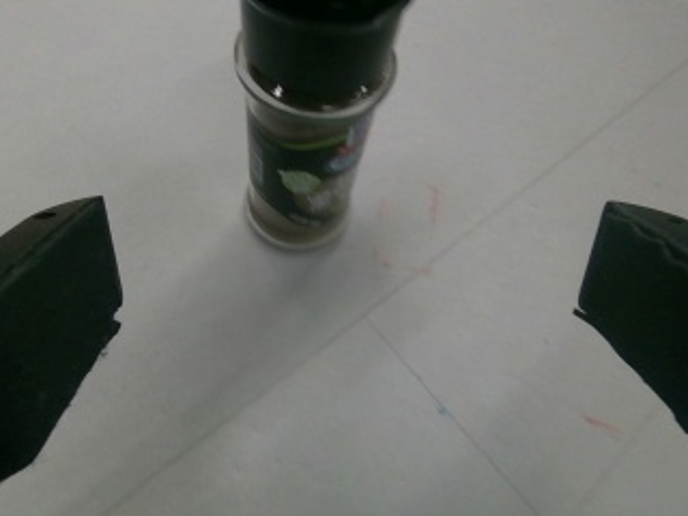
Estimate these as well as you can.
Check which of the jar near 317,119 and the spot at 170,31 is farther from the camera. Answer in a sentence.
Of the pair the jar near 317,119 and the spot at 170,31, the one farther out is the spot at 170,31.
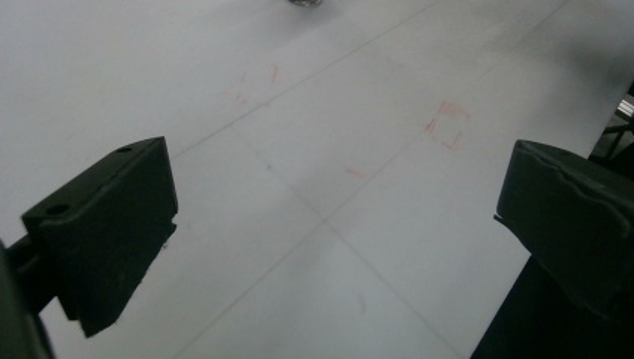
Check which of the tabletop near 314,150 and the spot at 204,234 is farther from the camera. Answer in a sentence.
Of the pair the tabletop near 314,150 and the spot at 204,234, the one farther out is the tabletop near 314,150.
